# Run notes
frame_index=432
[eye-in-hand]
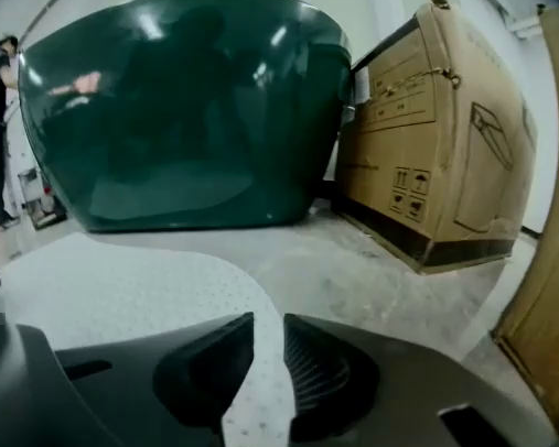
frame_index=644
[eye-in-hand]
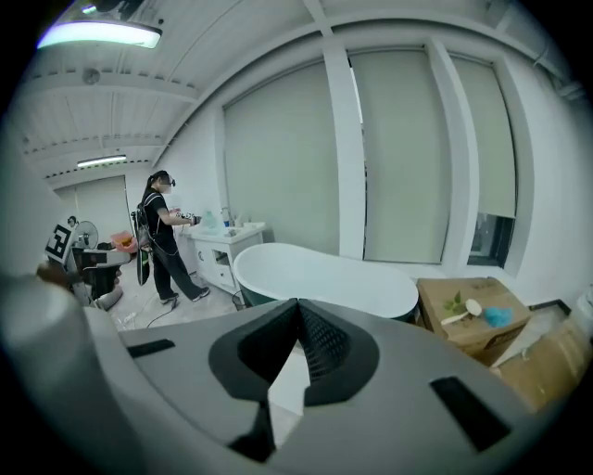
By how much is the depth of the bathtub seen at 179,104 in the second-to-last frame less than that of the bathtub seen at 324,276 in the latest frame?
89.5 cm
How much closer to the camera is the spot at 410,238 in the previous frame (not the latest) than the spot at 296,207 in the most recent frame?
115.2 cm
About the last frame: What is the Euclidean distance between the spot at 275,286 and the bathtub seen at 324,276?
approx. 41.8 cm
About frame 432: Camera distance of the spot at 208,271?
approx. 24.3 cm
